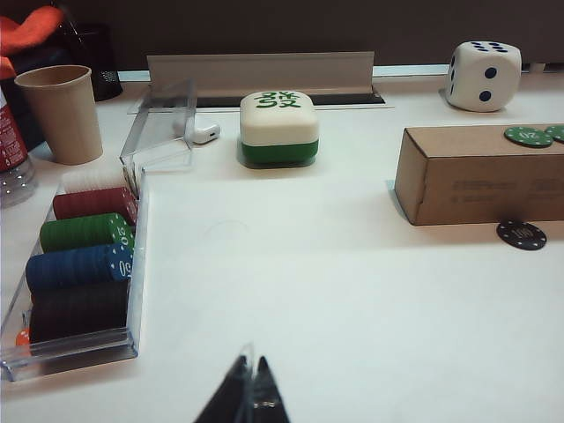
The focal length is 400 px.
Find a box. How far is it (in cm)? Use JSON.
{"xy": [461, 174], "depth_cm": 33.0}
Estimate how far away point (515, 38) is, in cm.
68.8
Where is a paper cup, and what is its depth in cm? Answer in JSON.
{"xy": [57, 92], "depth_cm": 40.2}
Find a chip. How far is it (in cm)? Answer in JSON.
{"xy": [523, 235], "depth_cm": 34.2}
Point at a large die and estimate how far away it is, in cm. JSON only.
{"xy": [485, 70], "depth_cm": 54.6}
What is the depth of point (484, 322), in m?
0.269
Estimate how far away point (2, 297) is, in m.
0.289
